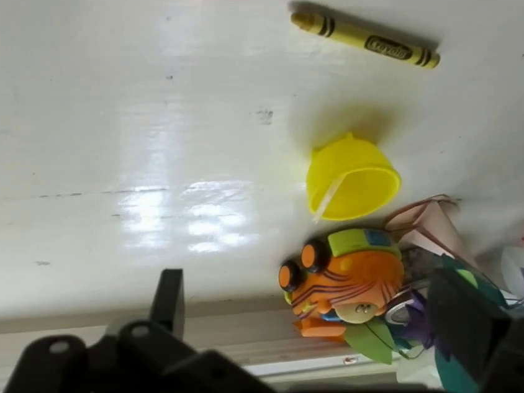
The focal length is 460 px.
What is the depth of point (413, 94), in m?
0.27
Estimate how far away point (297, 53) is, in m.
0.23
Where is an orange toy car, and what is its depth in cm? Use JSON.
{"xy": [341, 284], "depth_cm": 38.8}
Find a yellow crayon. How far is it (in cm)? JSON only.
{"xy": [320, 25], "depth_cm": 20.9}
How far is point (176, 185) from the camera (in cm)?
31.5
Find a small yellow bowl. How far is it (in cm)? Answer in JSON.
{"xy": [350, 159], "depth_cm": 27.0}
